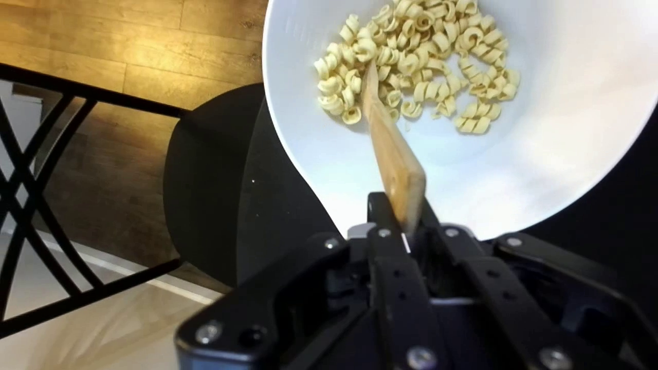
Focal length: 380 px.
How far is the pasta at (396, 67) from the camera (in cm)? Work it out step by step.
Actual size ~ 18.3 cm
Edge pixels: (314, 67), (506, 67)
Apparent size = 506 - 314 = 192 px
Depth = focal length * actual size / apparent size = 380 * 18.3 / 192 = 36.2 cm
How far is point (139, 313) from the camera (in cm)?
112.8
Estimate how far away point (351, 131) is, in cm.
37.9
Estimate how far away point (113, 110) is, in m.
1.446
